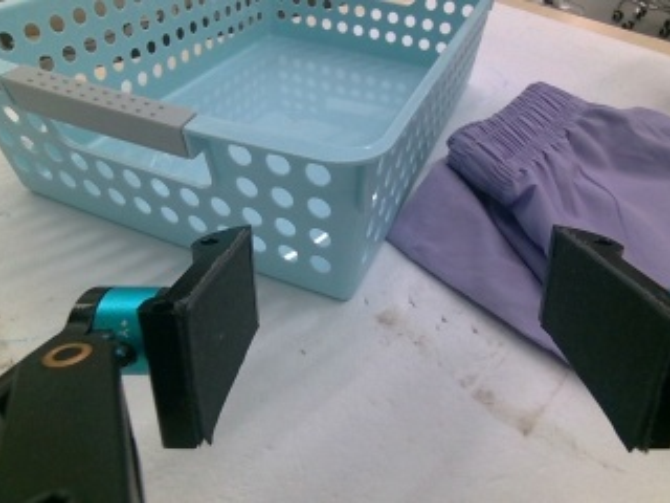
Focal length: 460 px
Tell me the distance between the camera and the point at (183, 175). [cm] Reply in plain English. Answer: It's roughly 27.4 centimetres from the lens.
In this photo, does the point at (109, 168) lie less than 39 centimetres from the point the shot was taken from? (yes/no) Answer: yes
hey which is further back, the point at (260, 256) or the point at (629, 149)
Reply in plain English. Answer: That would be the point at (629, 149).
what is distance of the point at (409, 409) to the camera
[cm] Reply in plain English. Answer: Its depth is about 17.0 centimetres.
camera to the point at (281, 397) distance pls
[cm] Reply in plain English. Answer: It's about 17.3 centimetres away.
What's the camera's distance to the point at (333, 474) in cm? Reply in plain English. Answer: I'd say 15.3 centimetres.
If you measured straight from the point at (409, 409) to the point at (629, 149) with a ruler, what would you get in cm? Reply in plain English. Answer: 21.6 centimetres or so.
